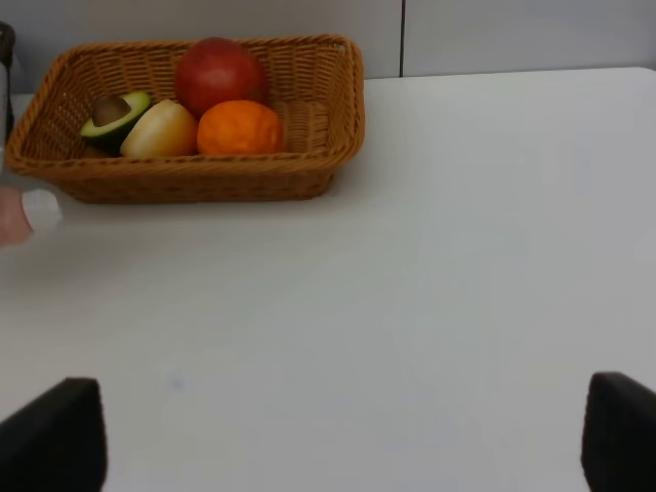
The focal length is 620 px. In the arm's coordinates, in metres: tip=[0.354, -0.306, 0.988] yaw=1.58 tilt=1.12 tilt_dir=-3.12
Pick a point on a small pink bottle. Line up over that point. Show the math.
Small pink bottle: at (28, 212)
Spot straight below the gripper: below the picture
Gap right in the picture ≈ -0.189 m
Gap up in the picture ≈ 0.214 m
Picture right, in the arm's axes = (cos(yaw), sin(yaw)) = (cos(1.58), sin(1.58)) = (-0.009, 1.000)
Picture up, in the arm's axes = (-sin(yaw), cos(yaw)) = (-1.000, -0.009)
Move = gap right × picture right + gap up × picture up = -0.189 × (-0.009, 1.000) + 0.214 × (-1.000, -0.009) = (-0.212, -0.191) m
Target = tip + move = (0.354, -0.306) + (-0.212, -0.191) = (0.142, -0.497) m
Distance to move = √((-0.212)² + (-0.191)²) = 0.285 m
Already lined up (within 0.02 m)? 0.285 ≥ 0.02, so no
